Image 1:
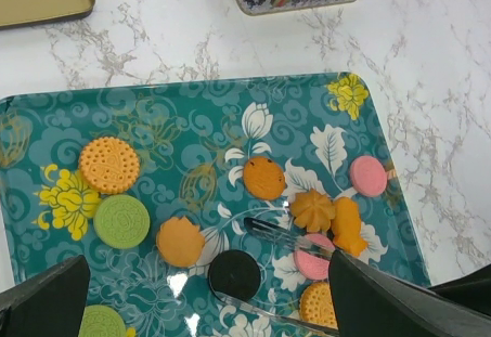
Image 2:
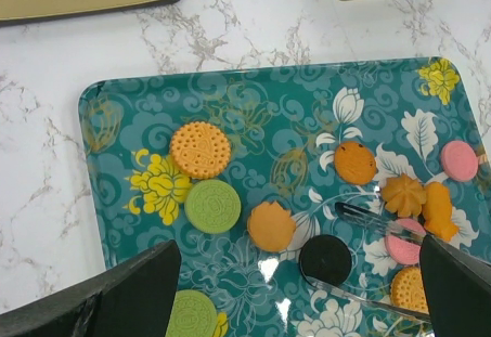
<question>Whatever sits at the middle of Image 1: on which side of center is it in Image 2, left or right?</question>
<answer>Right.</answer>
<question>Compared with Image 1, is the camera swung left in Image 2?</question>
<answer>Yes.</answer>
